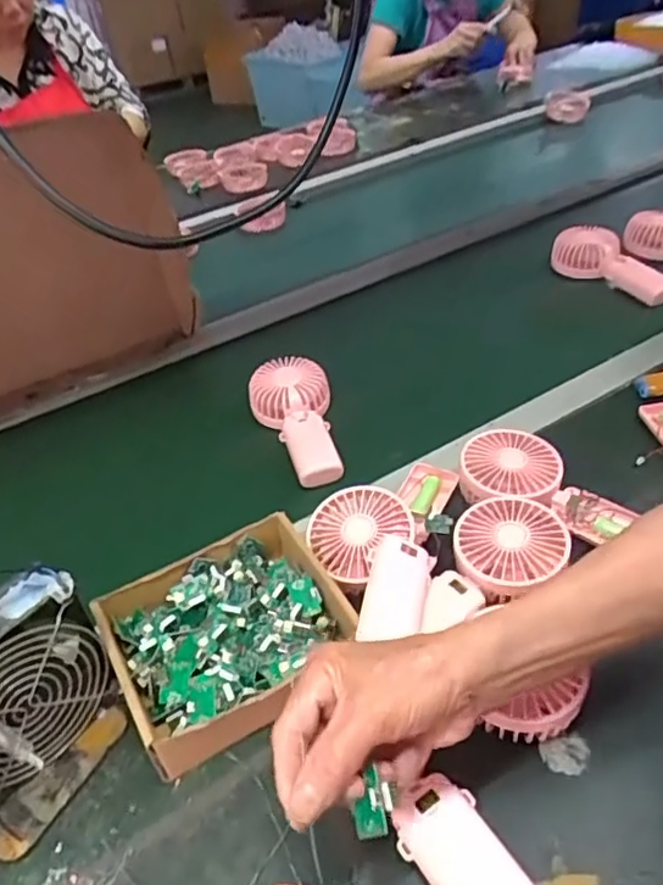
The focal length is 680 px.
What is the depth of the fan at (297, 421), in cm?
72.9
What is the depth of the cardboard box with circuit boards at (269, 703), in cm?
51.2
